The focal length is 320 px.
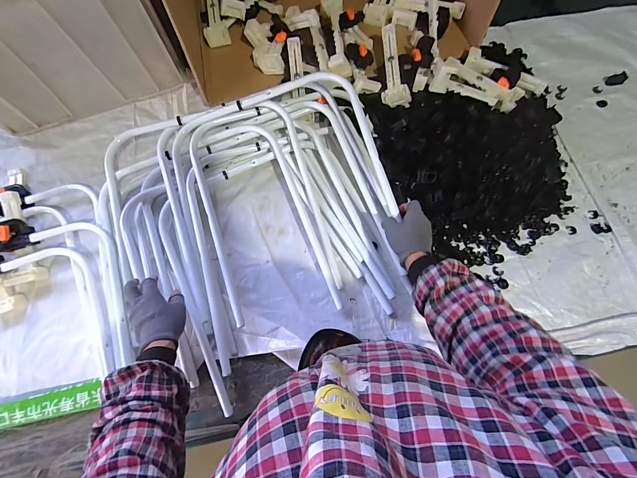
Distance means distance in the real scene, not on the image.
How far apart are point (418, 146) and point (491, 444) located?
0.606 meters

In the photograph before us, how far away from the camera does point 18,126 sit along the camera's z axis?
81.7 cm

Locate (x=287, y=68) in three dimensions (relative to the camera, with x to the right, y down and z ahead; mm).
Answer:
(-77, -427, 809)

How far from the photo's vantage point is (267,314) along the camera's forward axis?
0.654 meters

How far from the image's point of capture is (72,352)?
0.640 metres

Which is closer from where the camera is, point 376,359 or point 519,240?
point 376,359

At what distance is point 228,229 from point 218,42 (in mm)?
540

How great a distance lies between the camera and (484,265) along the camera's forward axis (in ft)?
2.192

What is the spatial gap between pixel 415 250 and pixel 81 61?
33.12 inches

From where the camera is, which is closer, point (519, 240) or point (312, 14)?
point (519, 240)

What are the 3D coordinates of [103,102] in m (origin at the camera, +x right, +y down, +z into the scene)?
(-0.559, -0.353, 0.837)

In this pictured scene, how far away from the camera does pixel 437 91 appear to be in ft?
2.473

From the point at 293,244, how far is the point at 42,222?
1.947 feet

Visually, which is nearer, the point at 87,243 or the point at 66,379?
the point at 66,379

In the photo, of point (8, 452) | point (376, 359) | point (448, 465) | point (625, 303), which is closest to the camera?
point (448, 465)

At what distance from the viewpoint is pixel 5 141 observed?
2.735 feet

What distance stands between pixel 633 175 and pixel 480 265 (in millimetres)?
415

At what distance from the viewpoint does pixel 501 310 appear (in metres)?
0.397

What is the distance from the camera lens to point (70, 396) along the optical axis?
23.64 inches

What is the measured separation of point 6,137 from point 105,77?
1.074ft

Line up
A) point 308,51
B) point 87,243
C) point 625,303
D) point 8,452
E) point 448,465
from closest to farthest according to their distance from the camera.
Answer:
point 448,465, point 8,452, point 625,303, point 87,243, point 308,51

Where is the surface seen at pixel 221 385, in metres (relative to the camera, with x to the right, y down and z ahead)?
(-0.176, 0.266, 0.585)

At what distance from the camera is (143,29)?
2.298 feet
